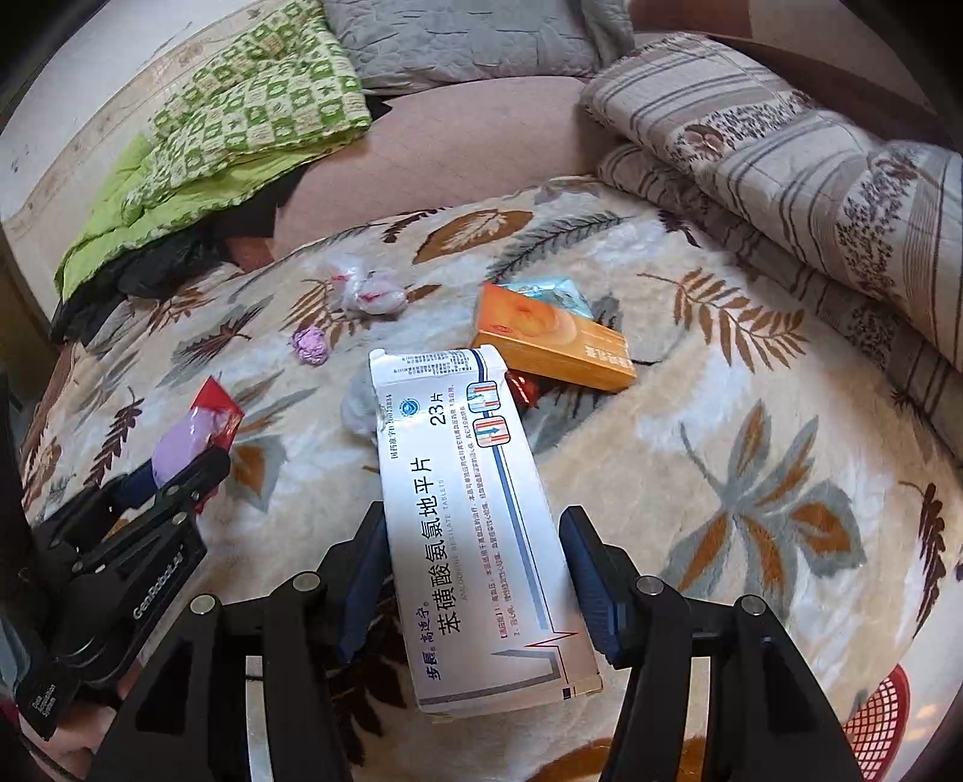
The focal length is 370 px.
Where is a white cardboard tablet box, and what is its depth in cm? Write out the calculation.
Location: (470, 530)
Opposite edges: (388, 540), (549, 511)
Apparent size = sqrt((549 - 388)**2 + (540 - 511)**2) = 164 px
Actual size ~ 5.0 cm
Depth = focal length * actual size / apparent size = 370 * 5.0 / 164 = 11.3 cm
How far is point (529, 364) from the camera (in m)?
0.205
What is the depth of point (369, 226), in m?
0.483
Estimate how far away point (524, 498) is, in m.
0.113
